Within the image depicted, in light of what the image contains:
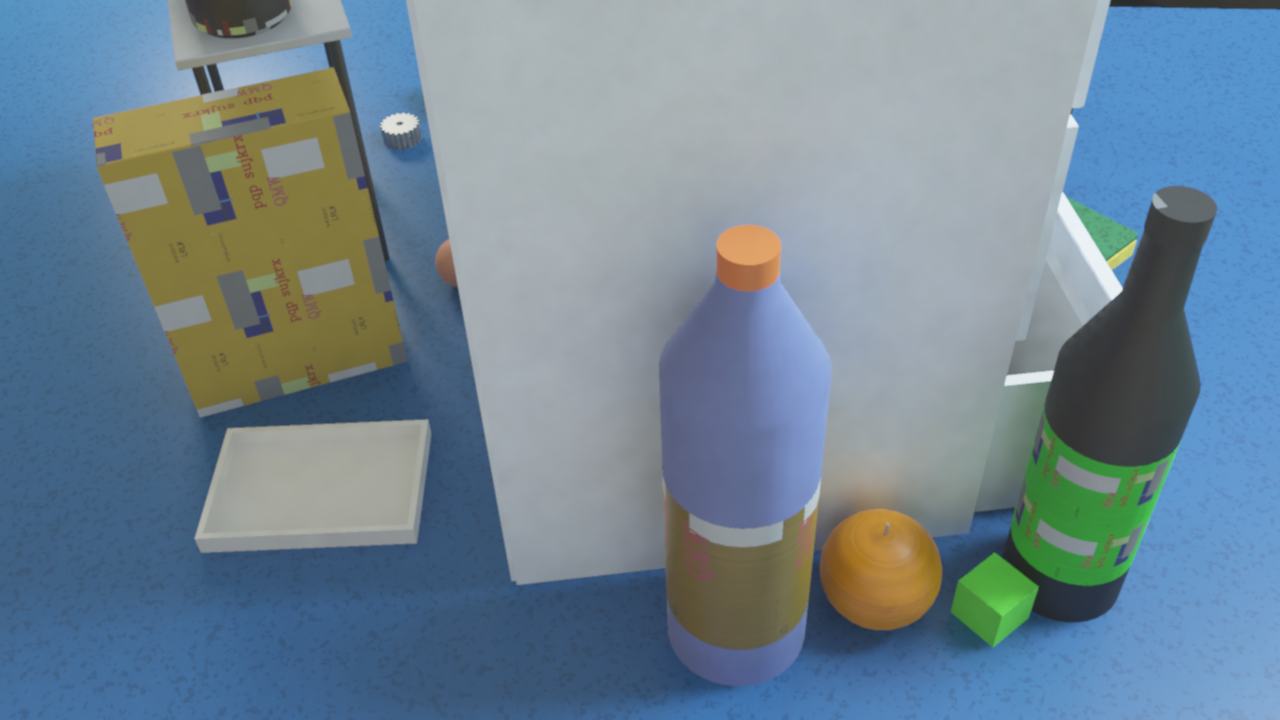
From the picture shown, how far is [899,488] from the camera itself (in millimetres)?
788

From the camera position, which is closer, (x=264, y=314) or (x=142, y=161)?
(x=142, y=161)

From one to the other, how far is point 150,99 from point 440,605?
74.7cm

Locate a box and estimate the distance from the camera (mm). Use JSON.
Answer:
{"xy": [254, 237], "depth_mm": 849}

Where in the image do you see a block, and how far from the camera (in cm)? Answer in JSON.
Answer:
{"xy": [994, 599], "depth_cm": 75.0}

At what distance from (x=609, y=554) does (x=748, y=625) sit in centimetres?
12.9

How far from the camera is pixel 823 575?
0.76 metres

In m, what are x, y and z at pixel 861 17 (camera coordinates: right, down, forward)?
(0.100, -0.155, 0.552)

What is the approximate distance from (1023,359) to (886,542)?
23.2cm

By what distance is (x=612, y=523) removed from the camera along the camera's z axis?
780mm

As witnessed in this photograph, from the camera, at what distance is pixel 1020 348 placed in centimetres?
90.0

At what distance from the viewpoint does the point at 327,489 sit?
34.45 inches

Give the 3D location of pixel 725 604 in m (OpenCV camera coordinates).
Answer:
(0.049, 0.139, 0.694)

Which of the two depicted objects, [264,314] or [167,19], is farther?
[167,19]

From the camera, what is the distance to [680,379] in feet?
1.98

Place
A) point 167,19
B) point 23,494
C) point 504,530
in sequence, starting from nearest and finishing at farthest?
1. point 504,530
2. point 23,494
3. point 167,19

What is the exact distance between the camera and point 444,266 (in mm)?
1011

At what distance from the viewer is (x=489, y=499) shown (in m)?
0.87

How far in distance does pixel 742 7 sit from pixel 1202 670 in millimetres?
503
